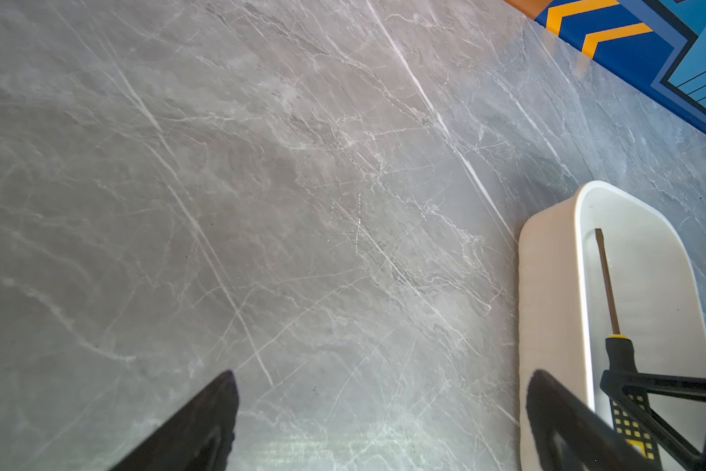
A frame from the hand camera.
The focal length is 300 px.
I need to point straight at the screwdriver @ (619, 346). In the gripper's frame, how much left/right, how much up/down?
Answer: It's 200 millimeters right and 117 millimeters down in the gripper's frame.
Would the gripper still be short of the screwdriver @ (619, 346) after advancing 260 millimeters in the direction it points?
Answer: no
